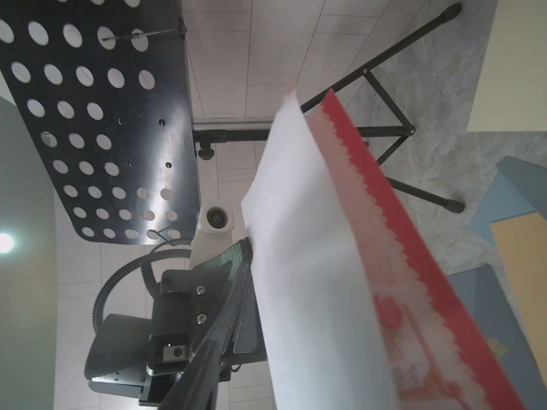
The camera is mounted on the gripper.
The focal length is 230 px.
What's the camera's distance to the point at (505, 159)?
Maybe 33.9 cm.
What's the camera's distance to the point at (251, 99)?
Maybe 68.7 cm.
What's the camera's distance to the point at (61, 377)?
Maybe 62.8 cm.
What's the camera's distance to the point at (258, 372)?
Maybe 69.8 cm.
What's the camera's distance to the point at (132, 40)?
Maybe 31.3 cm.
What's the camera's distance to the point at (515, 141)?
Maybe 32.9 cm.
